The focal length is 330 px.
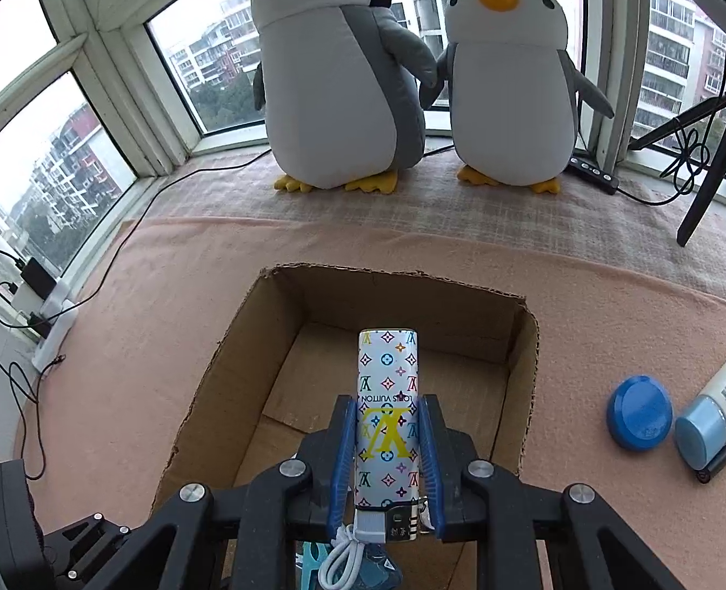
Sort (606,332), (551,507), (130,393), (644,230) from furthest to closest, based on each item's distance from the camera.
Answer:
(130,393) > (644,230) > (606,332) > (551,507)

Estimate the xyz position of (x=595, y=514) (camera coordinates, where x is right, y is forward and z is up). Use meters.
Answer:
(0.051, 0.048, -0.048)

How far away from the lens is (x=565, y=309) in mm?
208

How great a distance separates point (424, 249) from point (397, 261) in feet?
0.081

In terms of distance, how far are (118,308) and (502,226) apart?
45.0 cm

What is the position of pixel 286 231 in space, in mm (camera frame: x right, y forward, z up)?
(-78, 327, 65)

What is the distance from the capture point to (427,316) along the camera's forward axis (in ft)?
0.624

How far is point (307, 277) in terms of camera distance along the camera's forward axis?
0.208m

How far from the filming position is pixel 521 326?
0.156 meters

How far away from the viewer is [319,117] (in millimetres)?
283

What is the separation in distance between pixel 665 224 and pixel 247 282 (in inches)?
16.45

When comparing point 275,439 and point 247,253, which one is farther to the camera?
point 247,253

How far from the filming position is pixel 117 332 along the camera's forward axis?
1.054 ft

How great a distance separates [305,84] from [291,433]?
0.290 m

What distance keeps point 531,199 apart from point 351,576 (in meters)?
0.326

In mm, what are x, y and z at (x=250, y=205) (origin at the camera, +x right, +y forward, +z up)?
(-138, 383, 110)

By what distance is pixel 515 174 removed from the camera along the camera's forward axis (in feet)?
0.900

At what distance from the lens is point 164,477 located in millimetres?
143

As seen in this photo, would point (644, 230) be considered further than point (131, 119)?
No

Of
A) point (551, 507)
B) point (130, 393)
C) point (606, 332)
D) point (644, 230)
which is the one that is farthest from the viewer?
point (130, 393)

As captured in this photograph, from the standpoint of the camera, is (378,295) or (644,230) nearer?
(378,295)

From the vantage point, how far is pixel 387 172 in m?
0.335

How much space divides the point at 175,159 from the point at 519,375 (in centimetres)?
65.9
